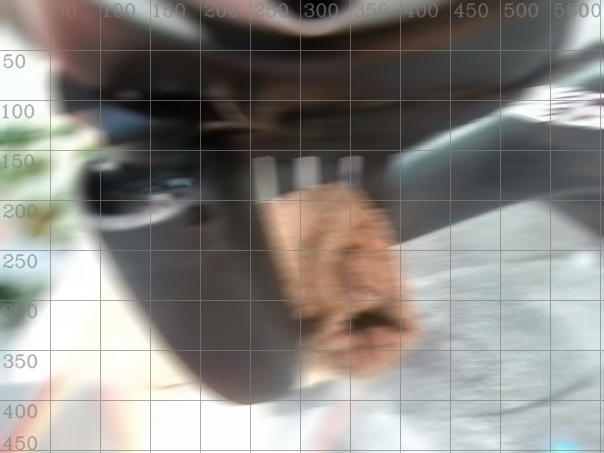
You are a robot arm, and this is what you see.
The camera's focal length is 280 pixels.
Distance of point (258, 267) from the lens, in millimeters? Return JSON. {"value_mm": 68}
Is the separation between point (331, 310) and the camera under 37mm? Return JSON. {"value": false}
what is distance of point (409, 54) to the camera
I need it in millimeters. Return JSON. {"value_mm": 43}
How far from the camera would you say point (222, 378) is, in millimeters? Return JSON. {"value_mm": 83}
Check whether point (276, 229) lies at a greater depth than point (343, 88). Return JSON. {"value": true}
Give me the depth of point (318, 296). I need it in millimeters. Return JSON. {"value_mm": 83}
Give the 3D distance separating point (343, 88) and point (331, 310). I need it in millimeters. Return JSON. {"value_mm": 58}
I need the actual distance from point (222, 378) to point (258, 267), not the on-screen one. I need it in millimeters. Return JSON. {"value_mm": 39}
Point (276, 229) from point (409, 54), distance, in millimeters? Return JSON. {"value_mm": 55}
